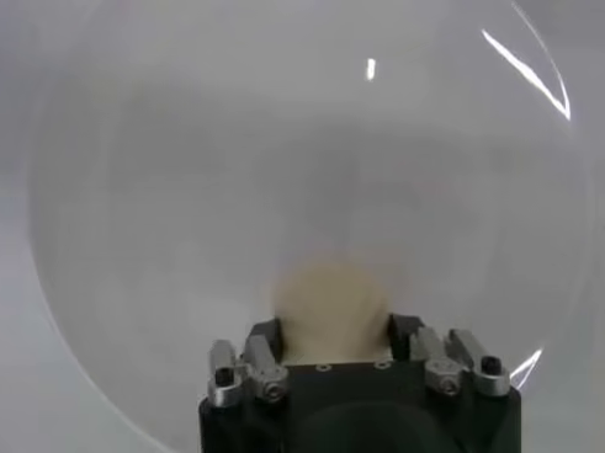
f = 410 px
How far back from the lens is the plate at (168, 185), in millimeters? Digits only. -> 235
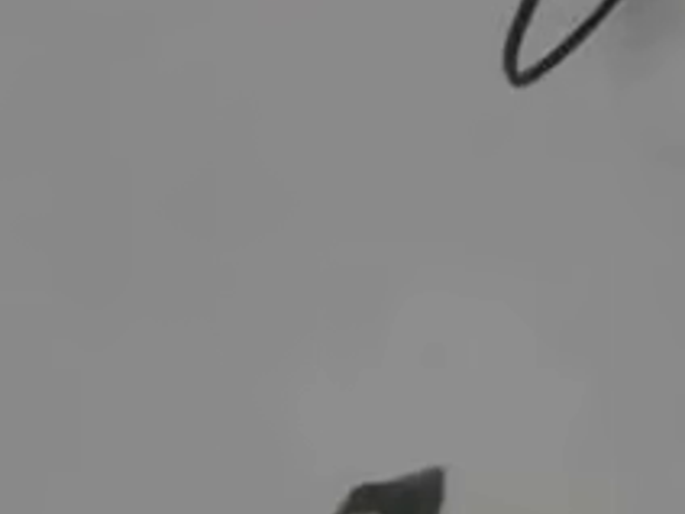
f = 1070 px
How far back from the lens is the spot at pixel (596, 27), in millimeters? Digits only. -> 539
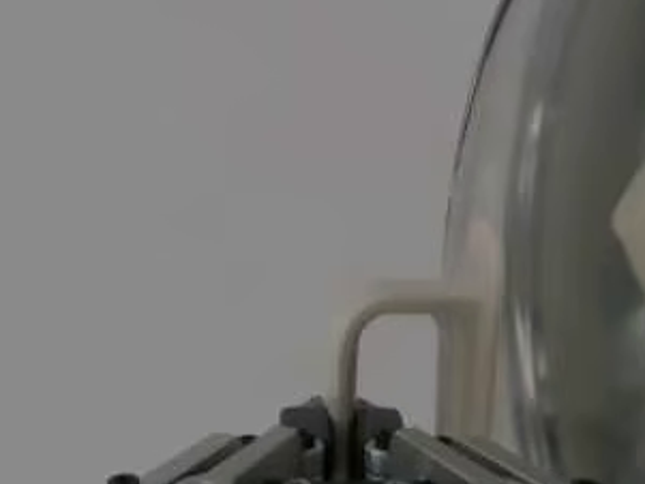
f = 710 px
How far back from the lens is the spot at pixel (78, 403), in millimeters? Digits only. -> 506
